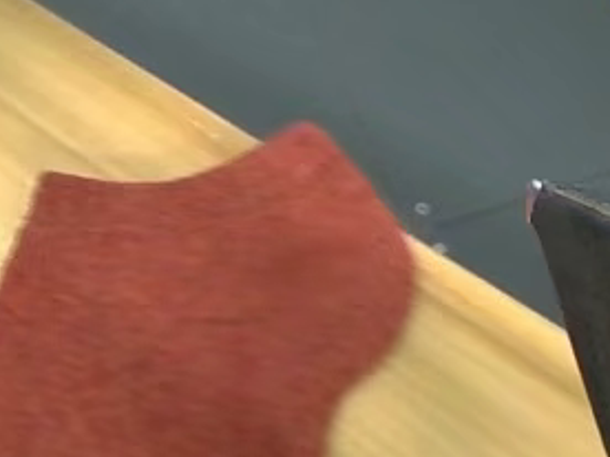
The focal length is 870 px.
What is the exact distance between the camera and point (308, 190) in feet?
0.698

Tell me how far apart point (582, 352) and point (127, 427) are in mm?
115

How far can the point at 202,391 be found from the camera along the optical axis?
0.196m

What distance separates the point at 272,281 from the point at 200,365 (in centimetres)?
2.6

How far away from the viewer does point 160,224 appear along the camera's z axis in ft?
0.672

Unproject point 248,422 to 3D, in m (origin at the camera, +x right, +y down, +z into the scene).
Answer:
(-0.013, 0.042, 0.196)

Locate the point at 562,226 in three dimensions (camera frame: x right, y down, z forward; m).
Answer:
(0.029, -0.001, 0.106)

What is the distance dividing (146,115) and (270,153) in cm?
3.3

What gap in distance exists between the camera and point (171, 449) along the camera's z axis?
7.52 inches

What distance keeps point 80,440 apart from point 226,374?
35 millimetres

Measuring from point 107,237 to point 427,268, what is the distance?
0.076 meters

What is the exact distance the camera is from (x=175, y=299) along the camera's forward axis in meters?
0.201

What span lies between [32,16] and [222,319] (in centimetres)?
9.5

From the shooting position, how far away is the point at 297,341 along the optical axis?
0.204 m

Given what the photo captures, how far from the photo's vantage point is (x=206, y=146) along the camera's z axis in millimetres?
216

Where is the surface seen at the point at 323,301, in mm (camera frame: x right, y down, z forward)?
(4, 17, 207)

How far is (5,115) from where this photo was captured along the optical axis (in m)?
0.212

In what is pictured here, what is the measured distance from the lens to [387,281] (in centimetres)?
21.1
